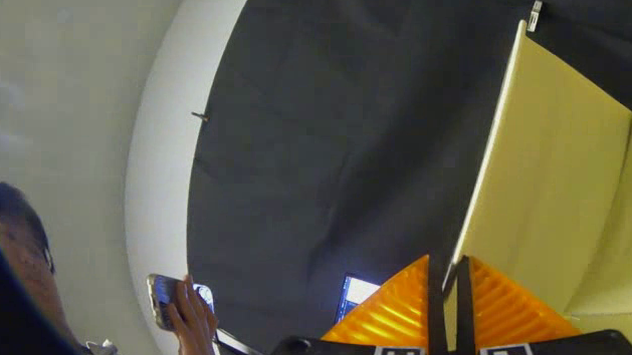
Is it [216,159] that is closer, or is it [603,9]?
[603,9]

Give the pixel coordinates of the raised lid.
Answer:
[550, 183]

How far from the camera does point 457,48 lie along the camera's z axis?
865 mm

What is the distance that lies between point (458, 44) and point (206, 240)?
4.207ft

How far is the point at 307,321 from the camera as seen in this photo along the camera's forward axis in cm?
112.2

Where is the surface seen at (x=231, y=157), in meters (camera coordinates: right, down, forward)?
(-0.337, -0.073, 1.273)

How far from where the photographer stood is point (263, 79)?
4.047 feet

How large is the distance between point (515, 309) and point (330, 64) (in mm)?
1123

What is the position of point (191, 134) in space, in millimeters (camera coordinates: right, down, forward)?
(-682, -215, 1666)

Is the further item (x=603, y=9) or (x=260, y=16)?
(x=260, y=16)

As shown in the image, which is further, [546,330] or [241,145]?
[241,145]

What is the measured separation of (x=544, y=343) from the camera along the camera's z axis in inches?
2.31

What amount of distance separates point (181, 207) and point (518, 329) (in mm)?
1717

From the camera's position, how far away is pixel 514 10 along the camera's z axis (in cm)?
75.5

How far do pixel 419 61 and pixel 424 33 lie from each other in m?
0.117

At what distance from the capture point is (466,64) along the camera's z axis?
855 millimetres

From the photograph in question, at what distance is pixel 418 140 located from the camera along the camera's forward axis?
0.936 metres

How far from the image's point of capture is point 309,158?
1.108 m
